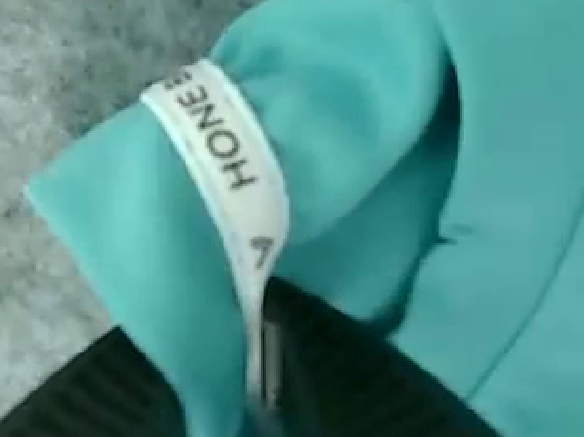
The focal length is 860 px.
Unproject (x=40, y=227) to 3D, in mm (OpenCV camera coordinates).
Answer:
(-39, 1, 133)

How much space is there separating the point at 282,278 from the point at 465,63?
0.133 ft

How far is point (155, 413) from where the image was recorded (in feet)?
0.337

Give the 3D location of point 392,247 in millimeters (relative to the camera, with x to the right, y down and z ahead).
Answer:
(15, 4, 128)

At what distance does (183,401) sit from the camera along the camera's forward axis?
0.112 m

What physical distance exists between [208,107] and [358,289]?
0.042 metres

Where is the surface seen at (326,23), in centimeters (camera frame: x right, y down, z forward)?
(0.4, -2.4, 10.5)

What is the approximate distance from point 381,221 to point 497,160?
0.061 feet

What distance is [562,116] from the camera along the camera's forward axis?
4.66 inches

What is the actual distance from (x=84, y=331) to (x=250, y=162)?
0.056 meters

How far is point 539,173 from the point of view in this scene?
12.2 centimetres

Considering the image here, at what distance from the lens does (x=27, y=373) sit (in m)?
0.148

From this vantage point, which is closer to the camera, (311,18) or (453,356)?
(311,18)

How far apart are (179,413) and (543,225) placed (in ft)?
0.193

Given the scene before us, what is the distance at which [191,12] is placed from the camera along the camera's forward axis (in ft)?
0.384

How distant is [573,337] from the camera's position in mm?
137

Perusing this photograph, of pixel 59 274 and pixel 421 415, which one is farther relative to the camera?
pixel 59 274

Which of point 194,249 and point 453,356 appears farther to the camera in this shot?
point 453,356

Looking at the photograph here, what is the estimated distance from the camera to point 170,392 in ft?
0.356

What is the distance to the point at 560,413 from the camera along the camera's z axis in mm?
144
